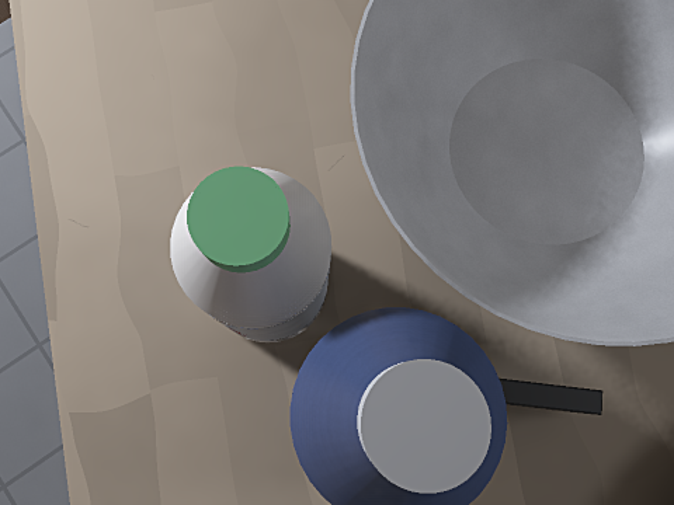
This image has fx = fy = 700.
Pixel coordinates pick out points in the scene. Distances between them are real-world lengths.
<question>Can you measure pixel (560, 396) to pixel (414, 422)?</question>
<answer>6 in</answer>
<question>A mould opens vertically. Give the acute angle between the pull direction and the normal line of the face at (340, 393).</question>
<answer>60°</answer>
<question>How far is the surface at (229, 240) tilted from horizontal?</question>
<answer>0°</answer>
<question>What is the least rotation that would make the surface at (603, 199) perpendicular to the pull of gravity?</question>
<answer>0°</answer>
